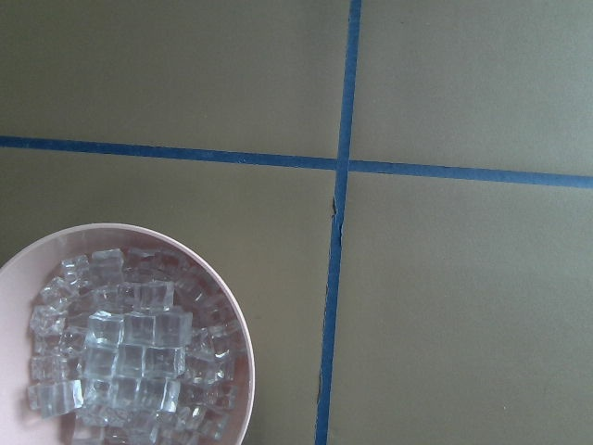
Question: Quick sanity check: pixel (141, 407) more than 620mm out from the camera? Answer in JSON.
Answer: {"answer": false}

Question: Tell me the distance from the viewpoint to pixel (127, 391). Give it in mm. Roughly is fine. Answer in JSON.
Answer: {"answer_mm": 321}

Question: Depth estimate for pixel (374, 418), please. Give it in mm. Roughly is fine. Answer in JSON.
Answer: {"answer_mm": 366}

Question: How far is pixel (536, 45) from where the picture was taken (mm)? Roughly is fine. Answer in JSON.
Answer: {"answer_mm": 377}

Question: Let me know the depth of pixel (452, 133). Give it in mm. Roughly is fine. Answer in JSON.
Answer: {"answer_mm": 376}

